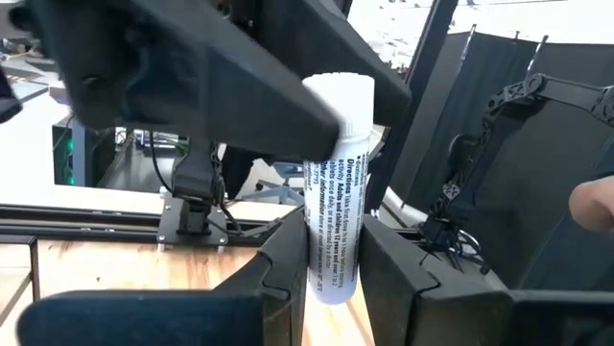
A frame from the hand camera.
Question: what is distance of the white bottle @ (334, 201) to the camera
Use cm.
Answer: 8.9 centimetres

Question: Of the surface at (492, 71) and the surface at (164, 61), which lies nearer to the camera?
Answer: the surface at (164, 61)

Question: Of the two, the surface at (430, 180) and the surface at (446, 291), which is closest to the camera?
Answer: the surface at (446, 291)

Question: How far is the surface at (446, 291) from the white bottle @ (334, 201) (cm)?
Answer: 3.9 centimetres

Question: Let me know the depth of the surface at (568, 236). Use cm.
Answer: 189.7 centimetres

Question: Find the depth of the surface at (313, 241). Use cm.
Answer: 9.7 centimetres

Question: Can you estimate how far the surface at (313, 241) is from the surface at (164, 61) (cm)?
Answer: 6.7 centimetres

